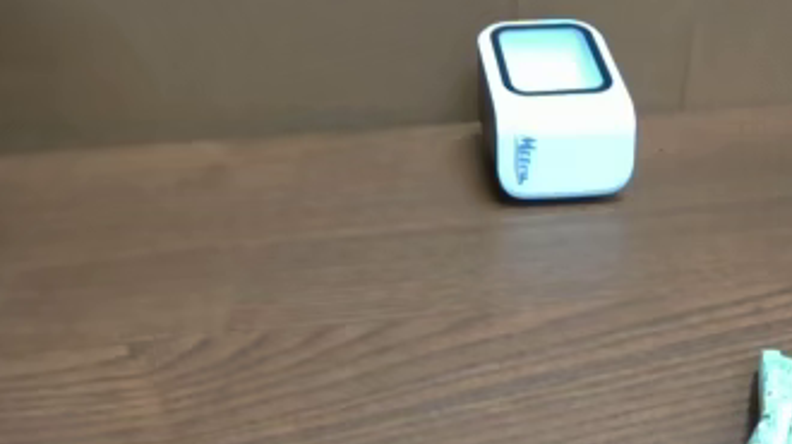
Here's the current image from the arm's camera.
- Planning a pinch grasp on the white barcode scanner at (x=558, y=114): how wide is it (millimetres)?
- About 94 mm, judging by the image.
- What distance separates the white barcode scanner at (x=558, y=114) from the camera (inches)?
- About 19.2 in from the camera.
